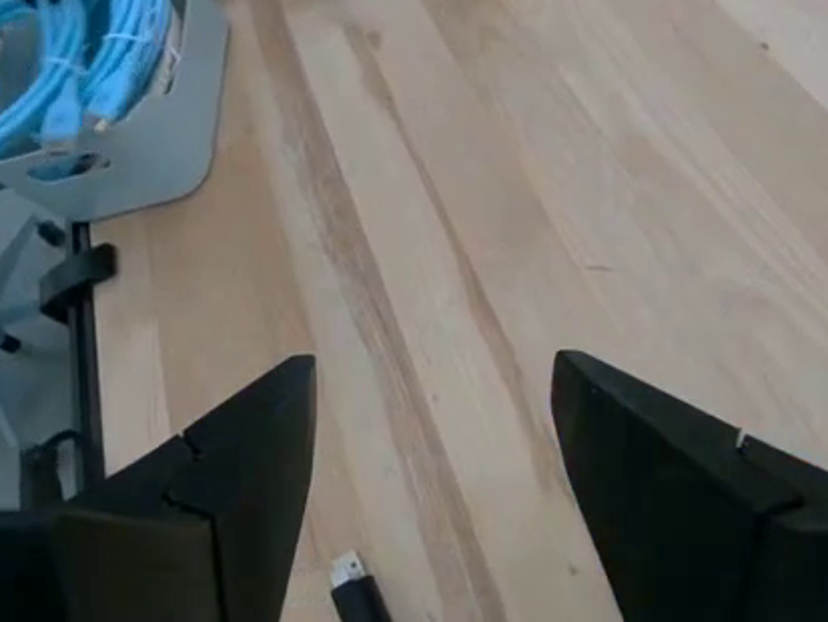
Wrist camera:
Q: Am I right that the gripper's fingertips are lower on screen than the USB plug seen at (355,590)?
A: no
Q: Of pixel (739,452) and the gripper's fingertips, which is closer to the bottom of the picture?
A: pixel (739,452)
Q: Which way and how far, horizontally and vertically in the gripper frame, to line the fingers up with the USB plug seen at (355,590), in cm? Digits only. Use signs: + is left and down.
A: [1.7, 16.6]
